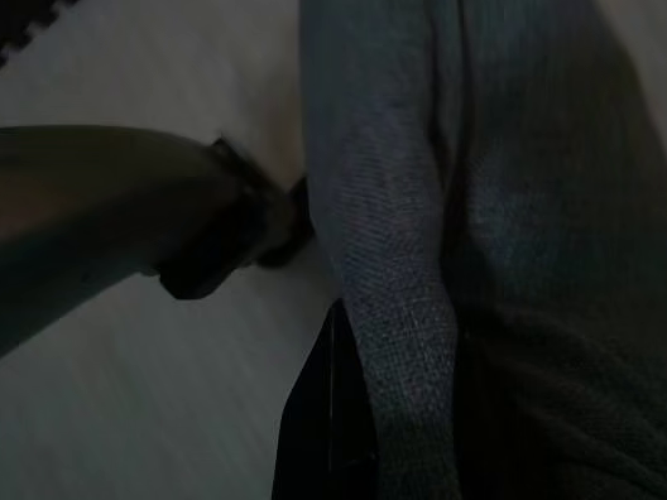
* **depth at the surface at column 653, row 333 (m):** 0.106
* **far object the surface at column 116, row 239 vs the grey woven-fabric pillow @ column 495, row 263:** surface at column 116, row 239
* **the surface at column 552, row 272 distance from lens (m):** 0.108
